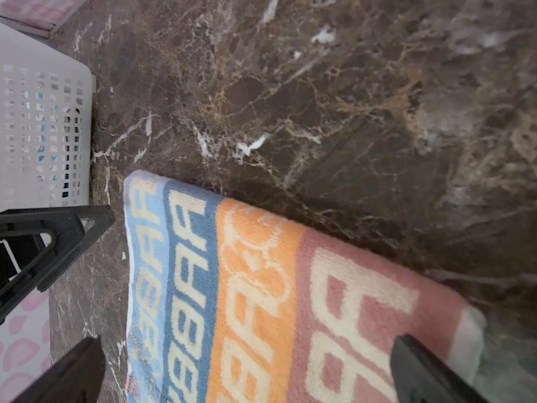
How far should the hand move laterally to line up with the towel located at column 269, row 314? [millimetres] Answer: 15 millimetres right
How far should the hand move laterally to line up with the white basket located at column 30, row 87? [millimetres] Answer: 214 millimetres left
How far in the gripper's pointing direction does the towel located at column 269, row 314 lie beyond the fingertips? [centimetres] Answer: Around 5.4 centimetres
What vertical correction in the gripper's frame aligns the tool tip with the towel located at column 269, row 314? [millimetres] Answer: 46 millimetres down
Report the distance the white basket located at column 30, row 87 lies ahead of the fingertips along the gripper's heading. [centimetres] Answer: Around 25.1 centimetres
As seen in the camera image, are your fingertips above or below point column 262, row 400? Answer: Above
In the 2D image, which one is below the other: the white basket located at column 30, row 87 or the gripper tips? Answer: The gripper tips
